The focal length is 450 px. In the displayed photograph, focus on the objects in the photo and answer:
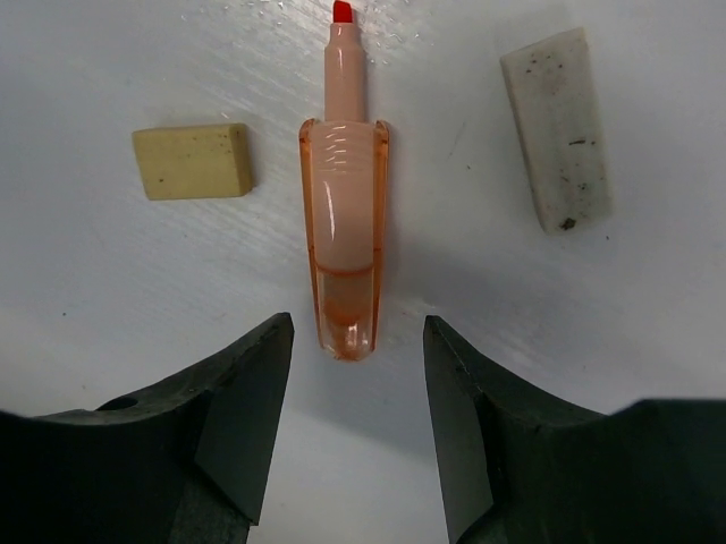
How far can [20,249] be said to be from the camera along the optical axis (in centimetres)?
16.8

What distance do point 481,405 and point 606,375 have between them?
0.363 ft

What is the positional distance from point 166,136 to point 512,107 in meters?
0.105

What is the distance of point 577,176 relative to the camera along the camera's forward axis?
12.7 centimetres

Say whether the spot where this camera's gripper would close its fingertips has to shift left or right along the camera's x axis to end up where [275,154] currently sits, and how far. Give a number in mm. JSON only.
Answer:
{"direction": "left", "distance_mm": 26}

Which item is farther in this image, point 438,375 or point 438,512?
point 438,512

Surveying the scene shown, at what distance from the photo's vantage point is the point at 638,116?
128 mm

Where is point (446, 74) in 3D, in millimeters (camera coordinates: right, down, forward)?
(21, -57, 129)

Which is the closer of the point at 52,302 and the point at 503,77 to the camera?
the point at 503,77

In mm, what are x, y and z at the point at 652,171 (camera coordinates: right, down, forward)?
(85, -30, 134)

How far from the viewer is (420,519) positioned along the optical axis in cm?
20.5

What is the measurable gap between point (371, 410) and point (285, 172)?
100 millimetres

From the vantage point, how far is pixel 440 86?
0.131 meters

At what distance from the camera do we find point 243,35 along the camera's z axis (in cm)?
13.1

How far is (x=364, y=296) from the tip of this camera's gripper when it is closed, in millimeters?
10

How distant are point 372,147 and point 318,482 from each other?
6.00 inches

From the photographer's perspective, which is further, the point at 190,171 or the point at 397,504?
the point at 397,504

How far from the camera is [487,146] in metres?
0.137

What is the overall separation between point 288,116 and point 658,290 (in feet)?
0.443

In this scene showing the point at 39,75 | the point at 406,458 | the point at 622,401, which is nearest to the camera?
the point at 39,75

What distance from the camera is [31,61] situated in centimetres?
14.0

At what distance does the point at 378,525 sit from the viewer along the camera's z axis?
8.24 inches

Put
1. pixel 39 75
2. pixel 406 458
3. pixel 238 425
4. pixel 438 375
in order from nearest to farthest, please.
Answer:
pixel 238 425
pixel 438 375
pixel 39 75
pixel 406 458

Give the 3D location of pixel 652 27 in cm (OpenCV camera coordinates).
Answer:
(7.6, -6.6, 12.0)

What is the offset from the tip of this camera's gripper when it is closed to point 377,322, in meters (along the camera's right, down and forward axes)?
(0.007, 0.000, 0.009)

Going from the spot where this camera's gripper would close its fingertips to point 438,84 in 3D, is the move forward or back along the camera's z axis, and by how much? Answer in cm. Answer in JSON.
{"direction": "back", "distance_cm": 1.8}

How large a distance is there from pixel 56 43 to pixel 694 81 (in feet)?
0.623
